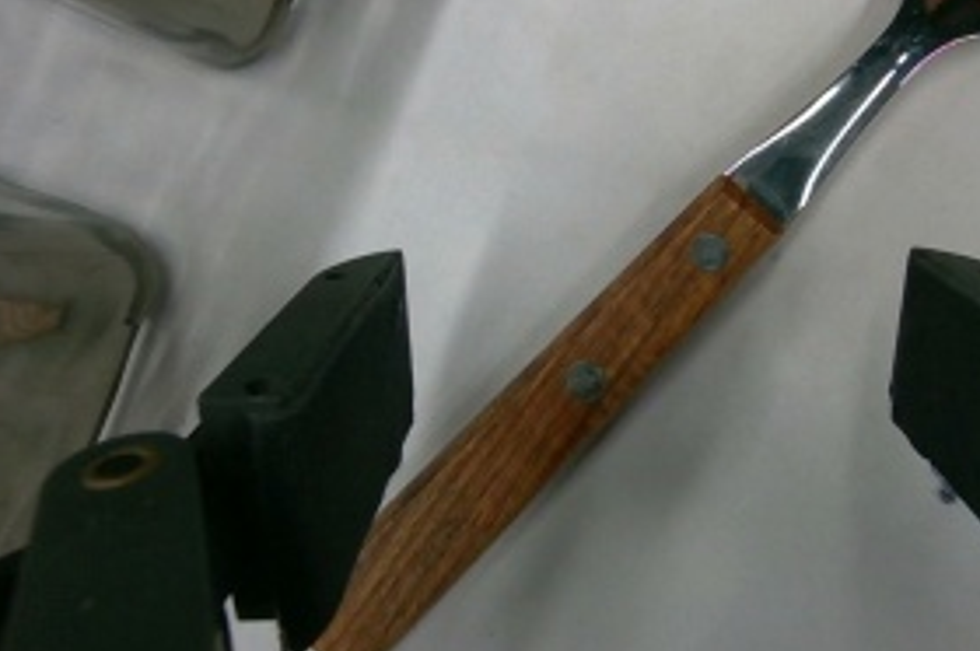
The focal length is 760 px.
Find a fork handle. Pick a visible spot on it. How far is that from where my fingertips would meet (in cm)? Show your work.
Where the fingertips would meet: pixel (656, 295), depth ≈ 11.4 cm
Fork handle: pixel (449, 516), depth ≈ 11.8 cm
Ahead = object depth - fingertip depth = 11.8 - 11.4 = 0.4 cm
Right of the fingertips ≈ -3.2 cm
Down from the fingertips ≈ 3.5 cm
Total distance = √(ahead² + right² + down²) = √(0.4² + (-3.2)² + 3.5²) = 4.8 cm
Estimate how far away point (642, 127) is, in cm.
12.9
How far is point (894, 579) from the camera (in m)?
0.13
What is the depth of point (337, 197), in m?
0.13
